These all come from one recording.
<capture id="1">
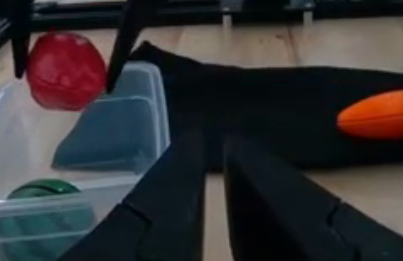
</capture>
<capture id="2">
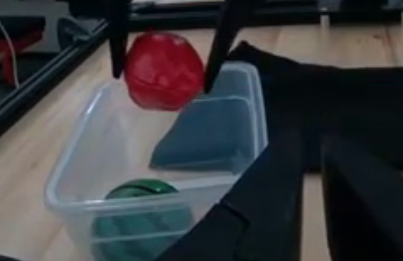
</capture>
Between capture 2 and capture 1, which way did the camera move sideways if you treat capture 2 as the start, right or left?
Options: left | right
right
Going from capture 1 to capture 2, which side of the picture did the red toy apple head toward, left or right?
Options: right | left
right
